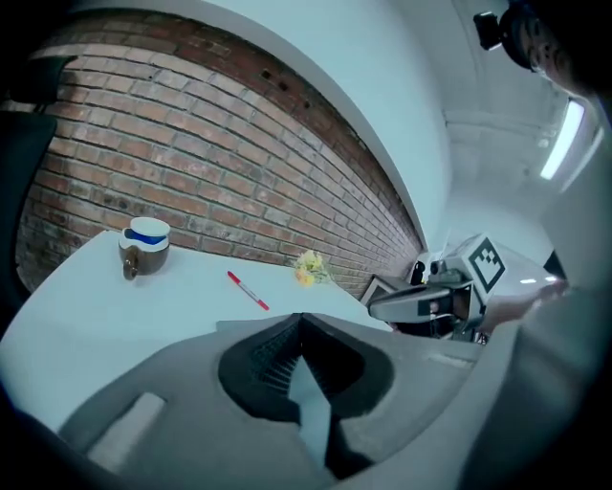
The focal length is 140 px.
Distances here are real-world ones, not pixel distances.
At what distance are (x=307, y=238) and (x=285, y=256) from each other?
0.445 ft

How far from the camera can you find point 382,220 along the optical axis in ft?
3.433

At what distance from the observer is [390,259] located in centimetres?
144.9

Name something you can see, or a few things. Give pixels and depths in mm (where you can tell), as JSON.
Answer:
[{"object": "brown-and-white mug", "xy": [146, 244]}, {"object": "red pen", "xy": [247, 290], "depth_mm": 308}]

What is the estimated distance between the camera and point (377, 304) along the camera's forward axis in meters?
0.161

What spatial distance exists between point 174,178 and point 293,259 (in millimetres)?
578

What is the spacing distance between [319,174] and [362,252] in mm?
691

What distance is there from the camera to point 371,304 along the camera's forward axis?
0.169 metres

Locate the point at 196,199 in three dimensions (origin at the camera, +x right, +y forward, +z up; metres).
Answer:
(-0.339, 0.398, 0.135)

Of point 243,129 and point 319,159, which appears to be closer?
point 243,129

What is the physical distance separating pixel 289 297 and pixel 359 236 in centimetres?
73.5

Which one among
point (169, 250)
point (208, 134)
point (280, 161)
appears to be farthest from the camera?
point (280, 161)

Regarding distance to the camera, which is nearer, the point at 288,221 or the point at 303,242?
the point at 288,221

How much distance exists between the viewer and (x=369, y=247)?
3.521 feet

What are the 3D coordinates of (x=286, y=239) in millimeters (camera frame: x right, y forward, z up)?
(-69, 641, 8)

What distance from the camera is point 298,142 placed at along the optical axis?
19.83 inches

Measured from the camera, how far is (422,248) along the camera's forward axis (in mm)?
2282

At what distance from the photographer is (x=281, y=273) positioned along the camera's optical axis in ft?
1.587
